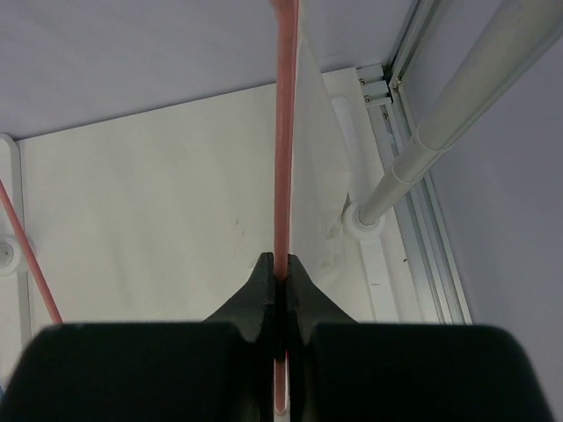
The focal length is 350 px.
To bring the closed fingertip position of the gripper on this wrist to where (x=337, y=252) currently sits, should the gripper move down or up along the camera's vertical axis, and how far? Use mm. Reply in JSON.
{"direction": "down", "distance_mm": 33}

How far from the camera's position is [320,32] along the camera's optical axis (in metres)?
0.446

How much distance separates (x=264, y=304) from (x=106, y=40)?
1.362 feet

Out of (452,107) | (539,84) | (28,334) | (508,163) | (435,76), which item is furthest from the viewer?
(28,334)

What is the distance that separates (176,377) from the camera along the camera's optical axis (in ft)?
0.099

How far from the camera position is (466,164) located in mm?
428

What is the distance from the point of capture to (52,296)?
0.496 metres

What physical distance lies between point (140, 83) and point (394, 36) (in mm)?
364

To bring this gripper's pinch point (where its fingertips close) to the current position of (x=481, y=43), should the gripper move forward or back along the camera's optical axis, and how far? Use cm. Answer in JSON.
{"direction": "back", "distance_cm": 3.2}

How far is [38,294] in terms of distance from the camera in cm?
49.7

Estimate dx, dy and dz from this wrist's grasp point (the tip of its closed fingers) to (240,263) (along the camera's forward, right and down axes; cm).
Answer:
(34.3, -6.2, 5.0)

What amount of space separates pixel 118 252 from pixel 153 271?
6.1 centimetres

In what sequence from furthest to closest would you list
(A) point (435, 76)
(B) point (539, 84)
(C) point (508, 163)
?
(A) point (435, 76), (C) point (508, 163), (B) point (539, 84)

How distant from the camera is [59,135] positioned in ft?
1.769

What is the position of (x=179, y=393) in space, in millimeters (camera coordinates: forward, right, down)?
(30, -9, 15)

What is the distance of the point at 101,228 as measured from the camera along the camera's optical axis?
0.510 metres

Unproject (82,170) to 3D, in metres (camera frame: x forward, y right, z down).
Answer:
(0.527, -0.313, -0.069)

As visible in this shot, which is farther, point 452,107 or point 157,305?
point 157,305

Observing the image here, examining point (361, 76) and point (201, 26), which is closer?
point (201, 26)

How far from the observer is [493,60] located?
0.116 meters

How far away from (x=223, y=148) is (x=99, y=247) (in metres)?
0.235

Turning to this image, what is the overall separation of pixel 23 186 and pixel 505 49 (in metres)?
0.634

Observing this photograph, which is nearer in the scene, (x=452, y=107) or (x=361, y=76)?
(x=452, y=107)

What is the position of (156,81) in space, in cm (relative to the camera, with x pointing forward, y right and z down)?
(47.5, -17.9, -18.6)

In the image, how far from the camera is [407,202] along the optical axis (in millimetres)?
514

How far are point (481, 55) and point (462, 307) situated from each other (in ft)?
1.482

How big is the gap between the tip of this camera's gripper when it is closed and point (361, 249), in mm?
338
